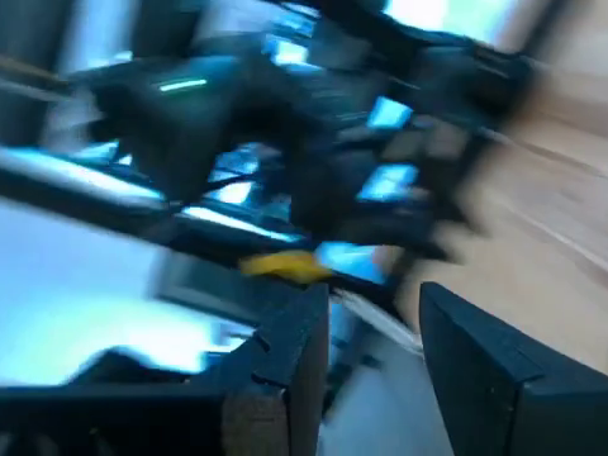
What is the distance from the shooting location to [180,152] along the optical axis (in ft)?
0.676

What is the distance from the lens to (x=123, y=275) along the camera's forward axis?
7.366 feet

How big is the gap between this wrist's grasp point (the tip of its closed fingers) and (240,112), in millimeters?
155

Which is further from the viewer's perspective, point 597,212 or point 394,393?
point 394,393

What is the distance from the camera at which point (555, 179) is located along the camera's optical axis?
47.6 centimetres

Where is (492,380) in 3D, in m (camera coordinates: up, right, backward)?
(-0.025, 0.030, -0.063)

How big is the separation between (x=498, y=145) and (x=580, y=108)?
0.410ft

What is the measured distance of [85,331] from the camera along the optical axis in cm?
218.5

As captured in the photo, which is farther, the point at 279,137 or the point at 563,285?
the point at 563,285

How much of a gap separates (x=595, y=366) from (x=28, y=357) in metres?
2.432

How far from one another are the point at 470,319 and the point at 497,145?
584 millimetres

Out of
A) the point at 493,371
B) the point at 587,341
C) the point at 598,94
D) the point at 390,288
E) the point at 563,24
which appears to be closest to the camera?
the point at 493,371

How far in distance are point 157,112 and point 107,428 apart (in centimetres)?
18.7

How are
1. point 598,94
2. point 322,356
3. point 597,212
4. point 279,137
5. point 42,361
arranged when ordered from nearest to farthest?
point 322,356 < point 279,137 < point 597,212 < point 598,94 < point 42,361

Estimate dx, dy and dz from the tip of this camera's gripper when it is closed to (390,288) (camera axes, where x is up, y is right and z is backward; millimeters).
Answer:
(-83, 127, -575)

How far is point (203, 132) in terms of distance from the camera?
0.663 feet

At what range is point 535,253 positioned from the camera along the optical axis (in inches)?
18.48

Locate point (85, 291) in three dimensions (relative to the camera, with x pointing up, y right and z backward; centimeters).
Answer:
(-32.7, -110.8, -219.4)

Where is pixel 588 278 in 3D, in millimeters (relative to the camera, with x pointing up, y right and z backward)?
(-52, 296, -400)

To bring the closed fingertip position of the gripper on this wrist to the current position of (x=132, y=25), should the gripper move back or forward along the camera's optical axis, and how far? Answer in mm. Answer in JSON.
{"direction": "forward", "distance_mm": 153}

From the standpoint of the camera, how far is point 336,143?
0.831 feet

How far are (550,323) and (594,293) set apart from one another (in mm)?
57

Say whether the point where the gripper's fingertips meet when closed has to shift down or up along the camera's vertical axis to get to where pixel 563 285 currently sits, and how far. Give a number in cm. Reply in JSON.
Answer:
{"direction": "down", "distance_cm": 4.4}

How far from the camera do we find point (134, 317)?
2.248 metres

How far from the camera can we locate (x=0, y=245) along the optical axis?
210.2 centimetres

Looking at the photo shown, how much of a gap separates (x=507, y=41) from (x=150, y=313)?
2.138 m

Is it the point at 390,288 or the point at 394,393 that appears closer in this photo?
the point at 394,393
